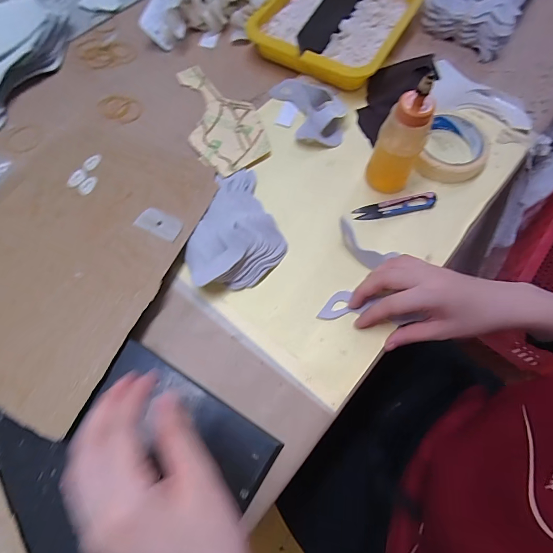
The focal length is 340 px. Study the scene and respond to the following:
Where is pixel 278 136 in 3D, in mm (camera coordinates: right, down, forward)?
(2, -184, 451)

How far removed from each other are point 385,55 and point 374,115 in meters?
0.096

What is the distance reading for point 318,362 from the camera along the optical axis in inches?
13.56

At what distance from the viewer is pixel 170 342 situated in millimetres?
354

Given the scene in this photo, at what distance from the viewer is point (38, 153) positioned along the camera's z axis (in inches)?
17.18

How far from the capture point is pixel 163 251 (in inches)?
14.48

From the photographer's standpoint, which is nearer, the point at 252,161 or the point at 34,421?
the point at 34,421

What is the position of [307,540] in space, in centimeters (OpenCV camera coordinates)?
(4.1, 35.2, 45.4)

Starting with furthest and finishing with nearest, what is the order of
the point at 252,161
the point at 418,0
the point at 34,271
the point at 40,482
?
the point at 418,0, the point at 252,161, the point at 34,271, the point at 40,482

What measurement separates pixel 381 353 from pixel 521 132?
0.361 meters

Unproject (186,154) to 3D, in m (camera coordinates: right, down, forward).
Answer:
(-0.115, -0.156, 0.435)

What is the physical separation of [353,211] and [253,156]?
0.145 m

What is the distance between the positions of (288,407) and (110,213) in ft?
0.942

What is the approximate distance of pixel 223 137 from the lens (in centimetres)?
45.0

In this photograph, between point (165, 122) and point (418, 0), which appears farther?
point (418, 0)

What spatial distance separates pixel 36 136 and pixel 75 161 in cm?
7.6

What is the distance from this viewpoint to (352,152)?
44.2cm

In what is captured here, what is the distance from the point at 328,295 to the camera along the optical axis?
1.236ft

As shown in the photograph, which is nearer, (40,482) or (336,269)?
(40,482)

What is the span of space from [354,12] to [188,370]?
1.908 feet

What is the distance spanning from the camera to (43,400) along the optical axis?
0.981 ft

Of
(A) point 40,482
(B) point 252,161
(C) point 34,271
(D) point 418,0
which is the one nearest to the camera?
(A) point 40,482

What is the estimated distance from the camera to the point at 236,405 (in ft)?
1.077
